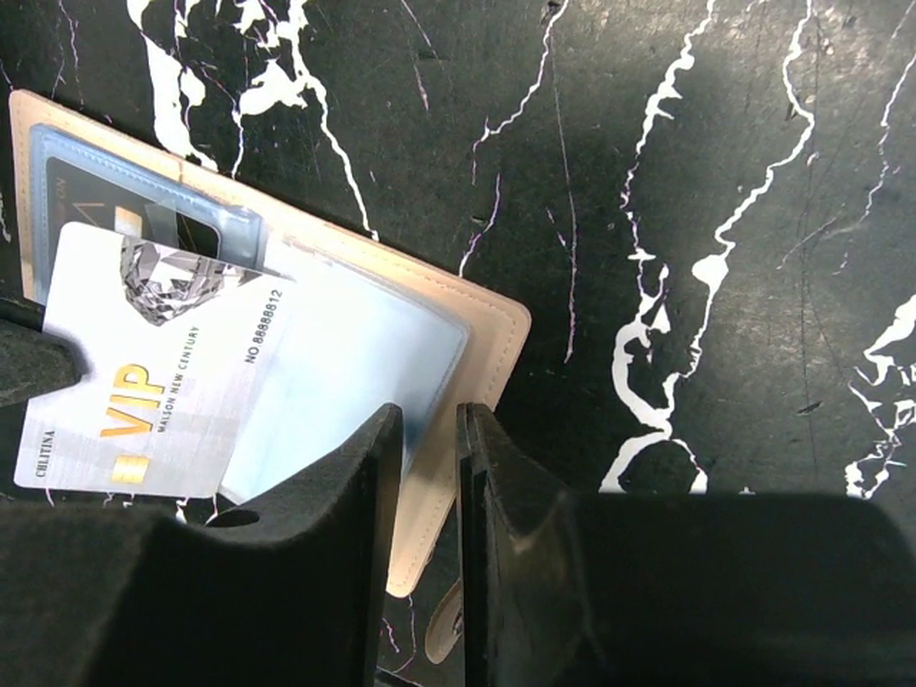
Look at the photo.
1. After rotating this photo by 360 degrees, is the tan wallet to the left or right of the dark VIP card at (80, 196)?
right
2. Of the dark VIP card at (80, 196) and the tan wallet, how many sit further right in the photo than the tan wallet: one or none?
none
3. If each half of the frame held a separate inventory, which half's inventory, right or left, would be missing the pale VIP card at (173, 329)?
right
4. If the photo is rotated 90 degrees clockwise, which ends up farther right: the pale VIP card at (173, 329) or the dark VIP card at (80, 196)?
the dark VIP card
